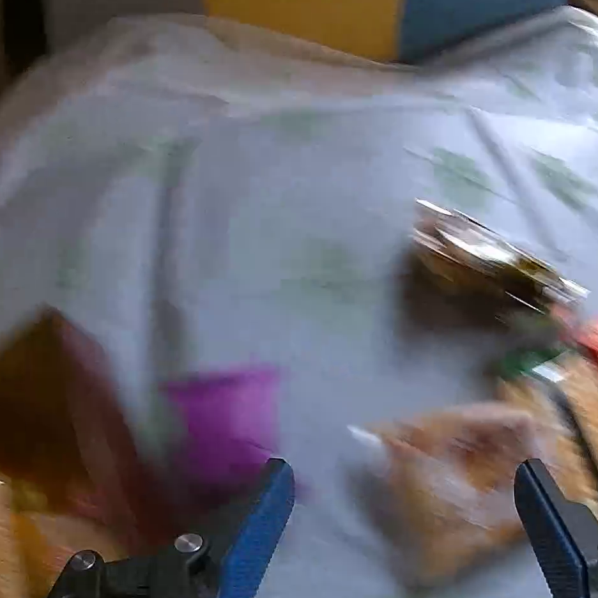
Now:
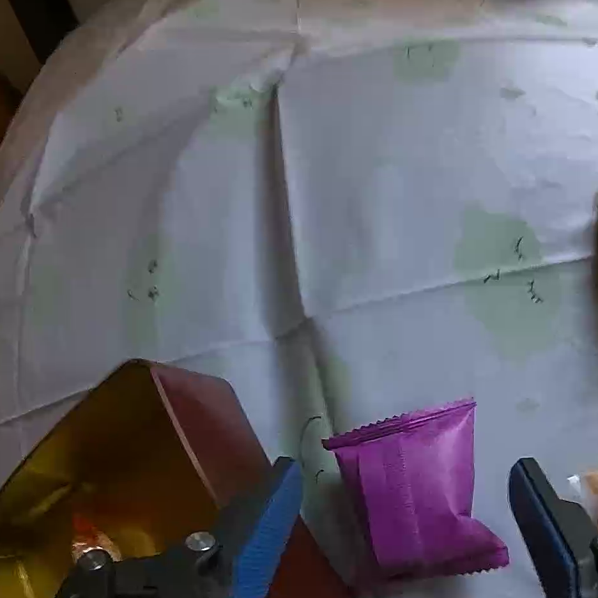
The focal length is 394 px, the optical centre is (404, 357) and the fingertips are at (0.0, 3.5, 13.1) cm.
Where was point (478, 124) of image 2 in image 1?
[336, 174]
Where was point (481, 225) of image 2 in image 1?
[317, 247]
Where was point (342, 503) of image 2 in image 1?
[172, 440]
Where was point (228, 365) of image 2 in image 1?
[111, 338]
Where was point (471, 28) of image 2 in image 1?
[365, 100]
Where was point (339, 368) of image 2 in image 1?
[189, 342]
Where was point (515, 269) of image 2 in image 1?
[337, 278]
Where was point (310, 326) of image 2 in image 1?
[172, 312]
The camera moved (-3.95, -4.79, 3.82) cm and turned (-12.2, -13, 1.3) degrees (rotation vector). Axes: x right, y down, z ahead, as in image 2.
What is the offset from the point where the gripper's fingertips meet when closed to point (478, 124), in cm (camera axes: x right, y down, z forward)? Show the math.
Match in image 1: (336, 174)
Lens distortion: too large to triangulate
Estimated depth ≈ 16.8 cm
Right of the camera ≈ 3.6 cm
Down from the camera ≈ -11.5 cm
Offset = (right, down, depth) - fingertips = (3.6, -11.5, 16.8) - (0.0, 3.5, 13.1) = (3.6, -15.0, 3.7) cm
Is that point where the fingertips would close? no
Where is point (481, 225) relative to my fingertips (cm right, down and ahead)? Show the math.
Match in image 1: (317, 247)
Lens distortion: too large to triangulate
Estimated depth ≈ 15.8 cm
Right of the camera ≈ 3.3 cm
Down from the camera ≈ -5.6 cm
Offset = (right, down, depth) - fingertips = (3.3, -5.6, 15.8) - (0.0, 3.5, 13.1) = (3.3, -9.1, 2.7) cm
Is that point where the fingertips would close? no
